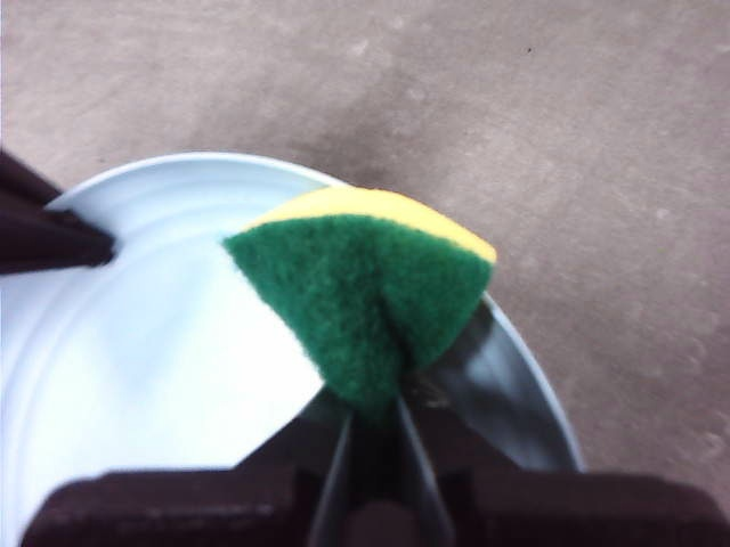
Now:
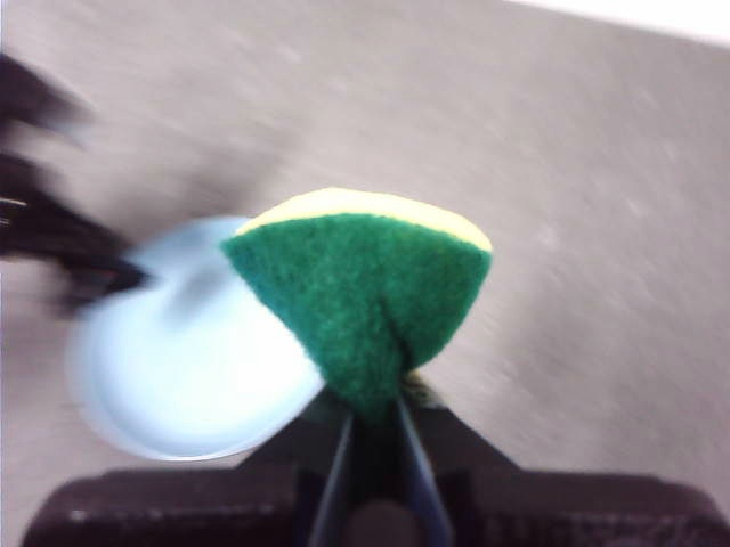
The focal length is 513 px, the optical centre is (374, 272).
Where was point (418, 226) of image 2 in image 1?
moved
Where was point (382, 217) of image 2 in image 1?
moved
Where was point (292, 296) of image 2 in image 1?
moved
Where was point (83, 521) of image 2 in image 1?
on the gripper
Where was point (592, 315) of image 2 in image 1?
out of view
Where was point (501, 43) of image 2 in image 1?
out of view
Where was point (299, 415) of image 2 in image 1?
on the gripper
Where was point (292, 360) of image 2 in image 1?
hidden
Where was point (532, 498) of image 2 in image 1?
on the gripper
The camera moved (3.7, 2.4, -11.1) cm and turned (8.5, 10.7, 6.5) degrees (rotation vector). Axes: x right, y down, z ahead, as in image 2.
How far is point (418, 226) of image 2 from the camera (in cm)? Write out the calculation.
In image 1: it moved, so can't triangulate
Depth by eye ≈ 10.7 cm
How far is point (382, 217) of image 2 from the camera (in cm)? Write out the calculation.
In image 1: it moved, so can't triangulate
Depth by eye ≈ 10.6 cm
